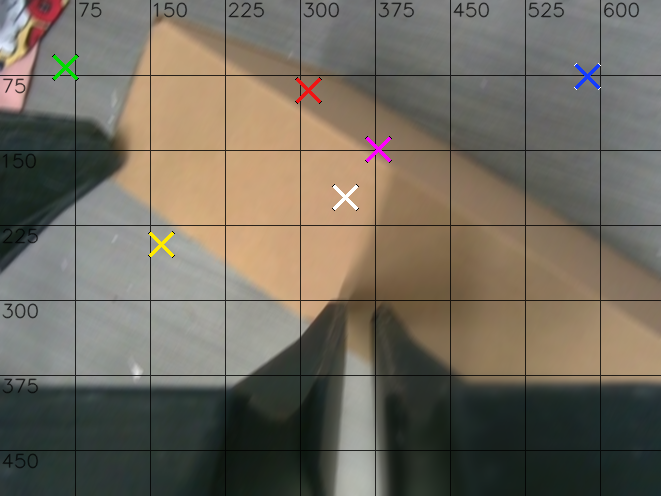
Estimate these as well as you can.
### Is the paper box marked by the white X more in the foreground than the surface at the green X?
yes

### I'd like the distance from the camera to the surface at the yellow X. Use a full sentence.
Measured from the camera, the surface at the yellow X is 407 millimetres away.

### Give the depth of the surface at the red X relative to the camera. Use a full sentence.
Measured from the camera, the surface at the red X is 188 millimetres away.

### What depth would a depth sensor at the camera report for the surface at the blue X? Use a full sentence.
The surface at the blue X appears at a camera distance of 269 millimetres.

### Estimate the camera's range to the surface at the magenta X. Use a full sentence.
In this image, the depth of the surface at the magenta X is roughly 153 millimetres.

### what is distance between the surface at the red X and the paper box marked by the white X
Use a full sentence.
The surface at the red X and the paper box marked by the white X are 65 millimetres apart.

